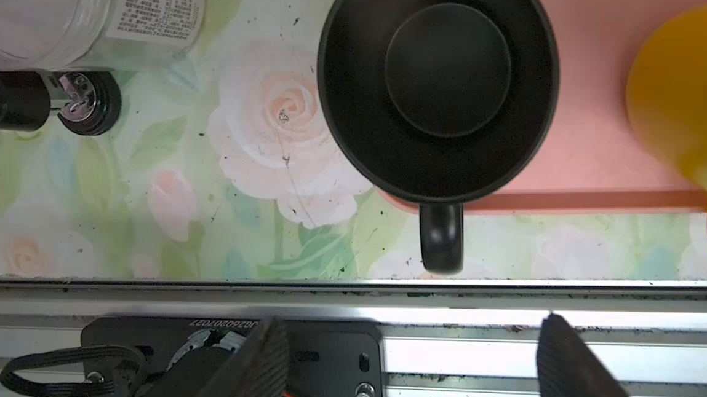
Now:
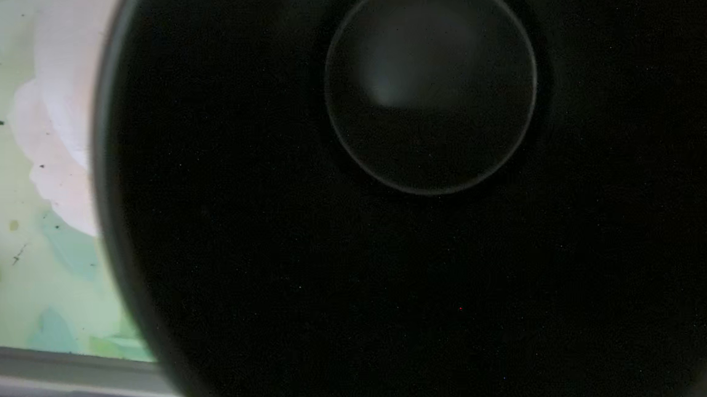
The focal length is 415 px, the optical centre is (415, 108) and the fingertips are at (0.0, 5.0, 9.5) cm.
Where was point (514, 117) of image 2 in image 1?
[500, 79]
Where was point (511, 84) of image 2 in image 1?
[496, 59]
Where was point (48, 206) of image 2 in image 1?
[230, 182]
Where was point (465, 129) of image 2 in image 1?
[471, 90]
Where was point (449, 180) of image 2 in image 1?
[469, 125]
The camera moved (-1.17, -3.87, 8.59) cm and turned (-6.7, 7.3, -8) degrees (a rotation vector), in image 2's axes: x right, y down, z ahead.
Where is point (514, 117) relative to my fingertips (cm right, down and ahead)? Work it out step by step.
In image 1: (500, 79)
Lens distortion: small
Without the rotation = (500, 79) rotated by (6.7, -7.3, 8) degrees = (453, 39)
Shift in y = 39 - 117 = -78 px
Pixels from centre = 39 - 108 = -69 px
Depth = (focal length * move down - pixels from centre * move ahead) / shift = (415 * (-3.87) - (-69) * 8.59) / (-78) = (-1606.05 - (-592.71)) / (-78) = -1013.34 / (-78) = 13.0 cm
Right of the camera = (x - centre x) * depth / focal length = (514 - 415) * 13.0 / 415 = 3.1 cm
Down from the camera = (y - centre y) * depth / focal length = (117 - 108) * 13.0 / 415 = 0.3 cm
From the fingertips = (right, down, depth) - fingertips = (3.1, 0.3, 13.0) - (0.0, 5.0, 9.5) = (3.1, -4.7, 3.5) cm
If I closed now, would that point be between the fingertips? no
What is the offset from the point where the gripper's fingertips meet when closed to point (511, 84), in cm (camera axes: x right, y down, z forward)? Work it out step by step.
In image 1: (496, 59)
Lens distortion: small
Without the rotation = (496, 59) rotated by (6.7, -7.3, 8) degrees = (453, 19)
Shift in y = 19 - 84 = -65 px
Pixels from centre = 19 - 108 = -89 px
Depth = (focal length * move down - pixels from centre * move ahead) / shift = (415 * (-3.87) - (-89) * 8.59) / (-65) = (-1606.05 - (-764.51)) / (-65) = -841.54 / (-65) = 12.9 cm
Right of the camera = (x - centre x) * depth / focal length = (511 - 415) * 12.9 / 415 = 3.0 cm
Down from the camera = (y - centre y) * depth / focal length = (84 - 108) * 12.9 / 415 = -0.7 cm
From the fingertips = (right, down, depth) - fingertips = (3.0, -0.7, 12.9) - (0.0, 5.0, 9.5) = (3.0, -5.7, 3.4) cm
If I closed now, would that point be between the fingertips? no
